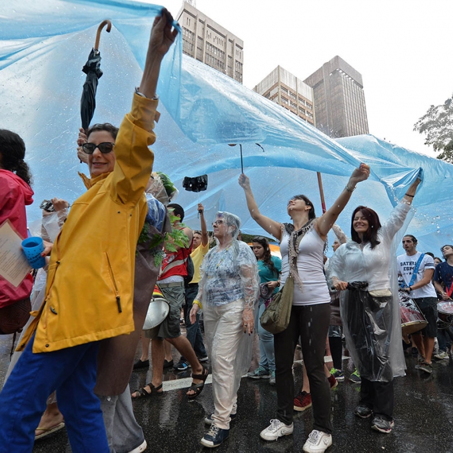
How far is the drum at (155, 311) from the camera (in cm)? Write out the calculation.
Edge pixels: (161, 297), (152, 328)
Actual span ≈ 31.0 cm
Apparent span = √((161 − 152)² + (328 − 297)²) = 32 px
Focal length ≈ 370 px
Depth = focal length × actual span / apparent span = 370 × 31.0 / 32 = 358.4 cm
